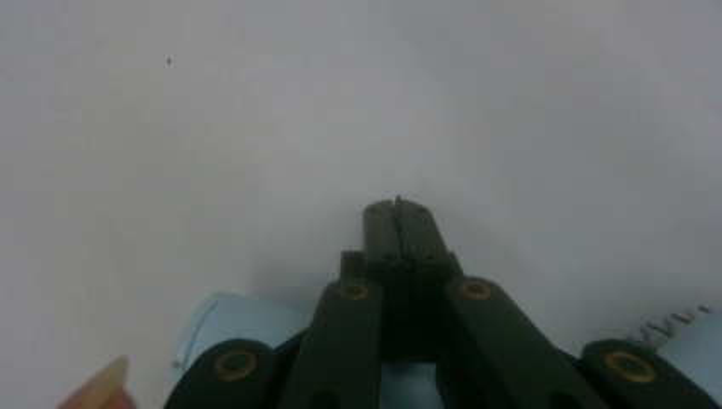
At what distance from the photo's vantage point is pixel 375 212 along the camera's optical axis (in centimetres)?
9.3

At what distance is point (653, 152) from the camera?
0.390ft

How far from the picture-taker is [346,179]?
0.403 ft

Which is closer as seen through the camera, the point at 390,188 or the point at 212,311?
the point at 212,311

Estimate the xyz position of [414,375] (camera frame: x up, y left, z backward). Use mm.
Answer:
(-40, -13, -85)

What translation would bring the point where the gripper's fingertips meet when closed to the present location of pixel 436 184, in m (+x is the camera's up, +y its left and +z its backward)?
(0.013, -0.016, -0.009)

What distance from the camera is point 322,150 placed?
125 millimetres

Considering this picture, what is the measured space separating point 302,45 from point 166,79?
1.98 inches

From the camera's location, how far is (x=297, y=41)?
131 mm

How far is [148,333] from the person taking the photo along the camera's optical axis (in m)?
0.118

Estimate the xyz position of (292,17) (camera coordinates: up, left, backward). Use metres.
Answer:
(0.067, 0.025, -0.133)

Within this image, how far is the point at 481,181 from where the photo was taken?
12.0 centimetres

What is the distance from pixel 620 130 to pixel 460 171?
0.178 feet

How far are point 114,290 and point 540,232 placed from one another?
5.49 inches

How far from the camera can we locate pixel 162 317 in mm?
119

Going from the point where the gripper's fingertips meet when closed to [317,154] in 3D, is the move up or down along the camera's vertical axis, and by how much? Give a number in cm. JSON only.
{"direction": "up", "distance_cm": 2.3}

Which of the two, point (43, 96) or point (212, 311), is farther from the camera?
point (43, 96)

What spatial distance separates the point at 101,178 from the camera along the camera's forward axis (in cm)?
12.7

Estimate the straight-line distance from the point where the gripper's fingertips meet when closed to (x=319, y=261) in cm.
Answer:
2.6

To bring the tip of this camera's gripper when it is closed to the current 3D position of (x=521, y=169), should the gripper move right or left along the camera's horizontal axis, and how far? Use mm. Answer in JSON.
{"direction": "right", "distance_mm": 44}

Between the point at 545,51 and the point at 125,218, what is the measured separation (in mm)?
154

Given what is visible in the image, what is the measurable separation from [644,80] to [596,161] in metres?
0.033

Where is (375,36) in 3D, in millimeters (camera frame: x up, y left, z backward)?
(59, -5, -130)

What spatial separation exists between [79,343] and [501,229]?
141mm

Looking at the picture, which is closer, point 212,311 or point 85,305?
point 212,311
